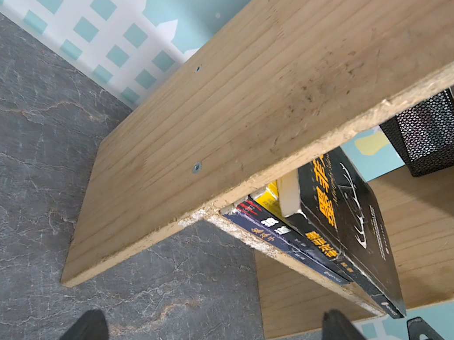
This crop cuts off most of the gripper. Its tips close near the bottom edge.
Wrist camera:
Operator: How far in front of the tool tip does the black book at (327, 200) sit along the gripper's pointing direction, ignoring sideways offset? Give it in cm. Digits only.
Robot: 15.2
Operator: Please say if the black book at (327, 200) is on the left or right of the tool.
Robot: right
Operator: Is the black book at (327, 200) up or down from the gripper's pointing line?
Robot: down
